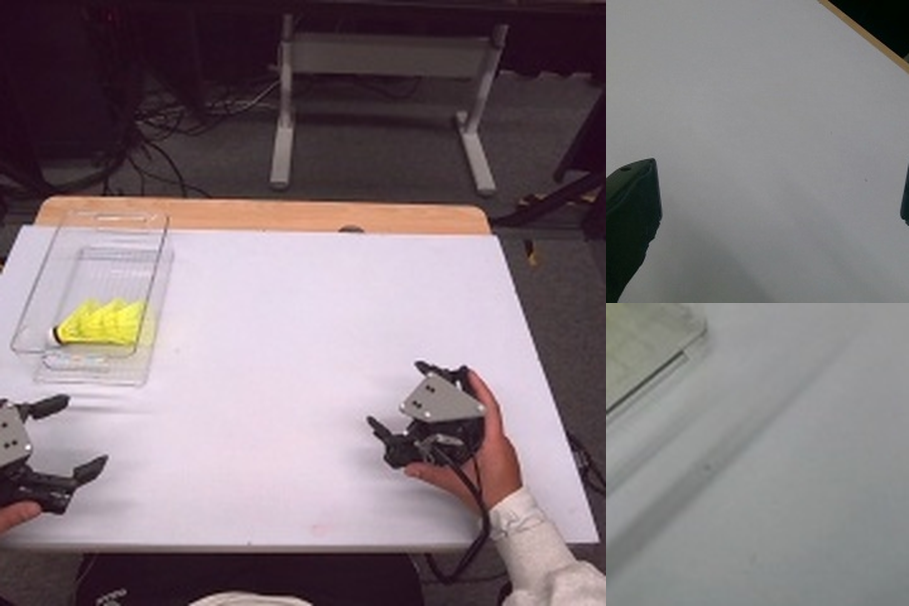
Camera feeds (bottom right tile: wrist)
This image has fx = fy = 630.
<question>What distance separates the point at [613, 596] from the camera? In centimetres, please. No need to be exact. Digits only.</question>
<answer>15</answer>
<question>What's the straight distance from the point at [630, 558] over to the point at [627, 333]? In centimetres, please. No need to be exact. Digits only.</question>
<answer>6</answer>
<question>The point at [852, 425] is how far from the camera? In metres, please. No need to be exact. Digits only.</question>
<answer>0.17</answer>
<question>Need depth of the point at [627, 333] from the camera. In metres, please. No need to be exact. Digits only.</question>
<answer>0.18</answer>
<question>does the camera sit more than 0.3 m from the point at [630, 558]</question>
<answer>No.</answer>
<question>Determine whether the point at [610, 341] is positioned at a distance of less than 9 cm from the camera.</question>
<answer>No.</answer>
